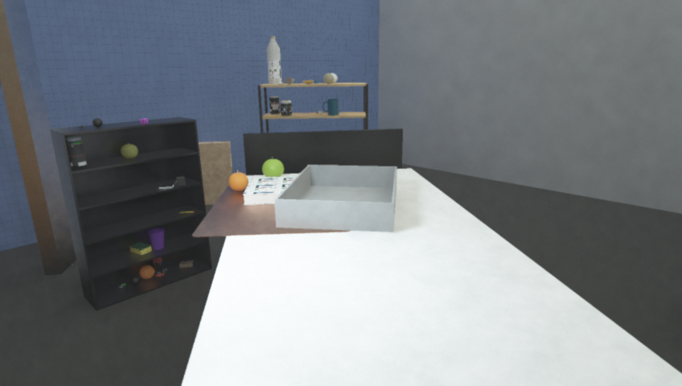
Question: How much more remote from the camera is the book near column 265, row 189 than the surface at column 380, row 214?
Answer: Roughly 28 cm farther from the camera.

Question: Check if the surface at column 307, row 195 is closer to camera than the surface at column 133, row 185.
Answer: Yes.

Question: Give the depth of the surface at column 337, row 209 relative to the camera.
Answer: I'd say 106 cm.

